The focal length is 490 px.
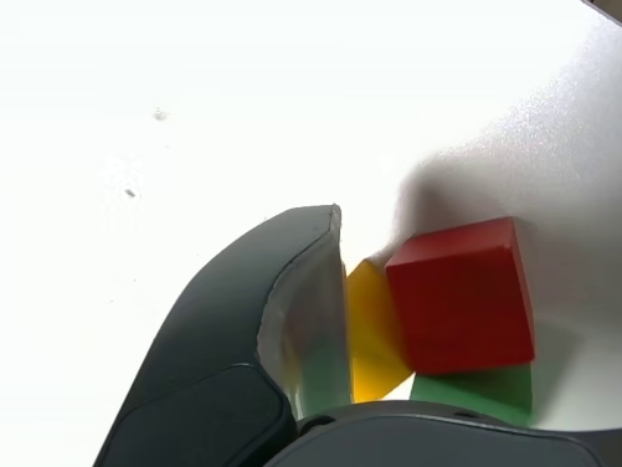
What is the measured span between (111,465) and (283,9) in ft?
0.560

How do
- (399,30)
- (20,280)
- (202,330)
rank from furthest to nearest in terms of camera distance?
(20,280)
(399,30)
(202,330)

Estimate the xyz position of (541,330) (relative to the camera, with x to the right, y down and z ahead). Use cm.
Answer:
(8.9, 3.7, 18.0)

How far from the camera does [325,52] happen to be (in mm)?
186

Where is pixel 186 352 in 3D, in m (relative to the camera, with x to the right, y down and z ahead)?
(-0.020, 0.019, 0.078)

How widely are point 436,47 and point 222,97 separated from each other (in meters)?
0.089

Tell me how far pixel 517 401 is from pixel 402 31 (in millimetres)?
133

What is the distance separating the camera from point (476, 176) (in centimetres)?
17.6

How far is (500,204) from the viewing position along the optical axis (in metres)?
0.174

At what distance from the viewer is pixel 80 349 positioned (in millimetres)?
285

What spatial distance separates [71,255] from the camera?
26.7 centimetres

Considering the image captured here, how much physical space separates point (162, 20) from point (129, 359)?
175 mm

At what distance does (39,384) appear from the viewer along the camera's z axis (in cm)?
31.0

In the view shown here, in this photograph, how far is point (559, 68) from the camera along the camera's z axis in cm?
15.7

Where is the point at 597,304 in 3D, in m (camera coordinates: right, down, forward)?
(0.105, 0.026, 0.170)

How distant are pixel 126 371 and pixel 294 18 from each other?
208 millimetres

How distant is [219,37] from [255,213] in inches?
2.86

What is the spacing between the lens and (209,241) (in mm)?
230

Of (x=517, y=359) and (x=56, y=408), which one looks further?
(x=56, y=408)

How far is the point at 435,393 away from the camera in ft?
0.526

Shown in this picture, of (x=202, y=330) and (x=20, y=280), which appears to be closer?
(x=202, y=330)

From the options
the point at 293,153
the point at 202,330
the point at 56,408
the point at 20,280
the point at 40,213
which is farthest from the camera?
the point at 56,408

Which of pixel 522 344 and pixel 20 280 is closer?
pixel 522 344
